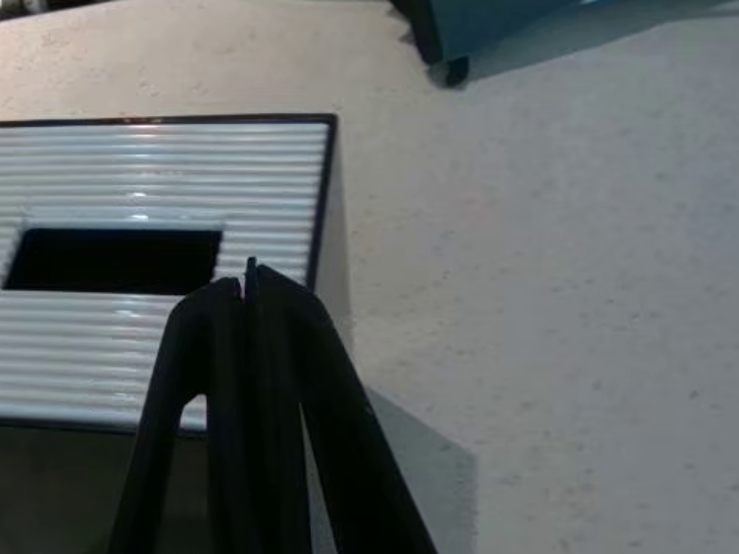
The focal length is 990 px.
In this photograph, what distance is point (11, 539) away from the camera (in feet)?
1.07

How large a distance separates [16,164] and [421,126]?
279 millimetres

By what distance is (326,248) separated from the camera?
12.56 inches

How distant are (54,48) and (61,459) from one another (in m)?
0.42

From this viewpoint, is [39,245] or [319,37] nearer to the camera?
[39,245]

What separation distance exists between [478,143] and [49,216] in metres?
0.29

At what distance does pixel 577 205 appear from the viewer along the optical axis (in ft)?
1.72

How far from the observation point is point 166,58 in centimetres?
61.8

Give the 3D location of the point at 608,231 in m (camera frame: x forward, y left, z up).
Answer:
(0.511, -0.111, 0.021)

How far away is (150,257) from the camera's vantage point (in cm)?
32.1

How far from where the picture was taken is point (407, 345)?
0.47 m

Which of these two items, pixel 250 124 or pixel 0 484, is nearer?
pixel 0 484

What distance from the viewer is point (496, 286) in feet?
1.61

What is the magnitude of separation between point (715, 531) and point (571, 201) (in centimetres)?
18.5

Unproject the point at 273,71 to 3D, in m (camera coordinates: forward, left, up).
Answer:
(0.607, 0.060, 0.124)

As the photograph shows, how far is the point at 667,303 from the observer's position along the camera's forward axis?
48.0cm

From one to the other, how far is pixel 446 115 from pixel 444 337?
0.15 metres

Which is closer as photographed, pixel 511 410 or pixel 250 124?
pixel 250 124

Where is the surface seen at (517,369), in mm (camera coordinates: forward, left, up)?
(459, -63, -42)

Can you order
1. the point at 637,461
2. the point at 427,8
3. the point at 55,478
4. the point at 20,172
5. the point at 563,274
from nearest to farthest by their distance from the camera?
the point at 55,478, the point at 20,172, the point at 637,461, the point at 563,274, the point at 427,8

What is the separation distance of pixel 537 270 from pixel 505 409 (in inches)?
3.23

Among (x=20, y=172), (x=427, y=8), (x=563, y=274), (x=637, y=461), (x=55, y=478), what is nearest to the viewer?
(x=55, y=478)

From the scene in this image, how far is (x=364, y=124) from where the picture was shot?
57.1cm
